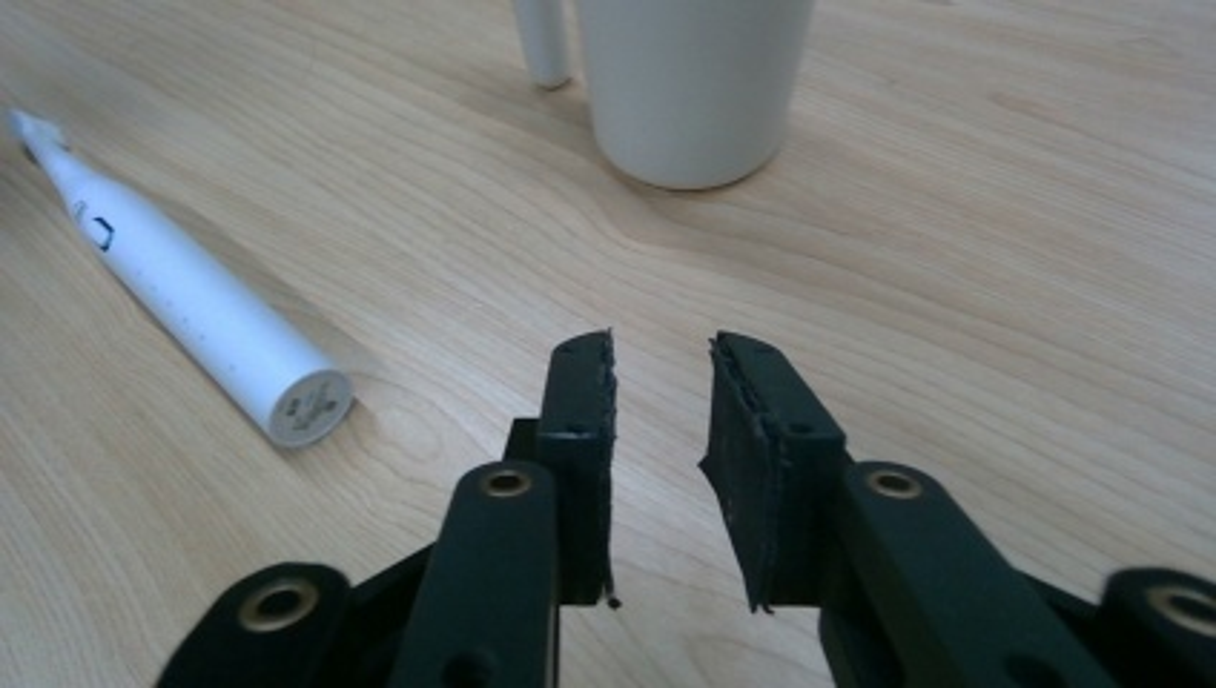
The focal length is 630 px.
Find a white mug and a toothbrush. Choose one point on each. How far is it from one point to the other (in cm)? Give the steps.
White mug: at (689, 61), depth ≈ 17.6 cm
Toothbrush: at (268, 365), depth ≈ 16.3 cm
Difference across the image ≈ 14.1 cm
Depth difference = 17.6 − 16.3 = 1.3 cm
Total distance = √(difference across the image² + depth difference²) = √(14.1² + 1.3²) = 14.2 cm
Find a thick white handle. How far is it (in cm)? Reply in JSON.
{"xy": [534, 35], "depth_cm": 23.6}
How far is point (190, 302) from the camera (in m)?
0.179
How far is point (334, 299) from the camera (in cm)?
20.6
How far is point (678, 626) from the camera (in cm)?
14.2
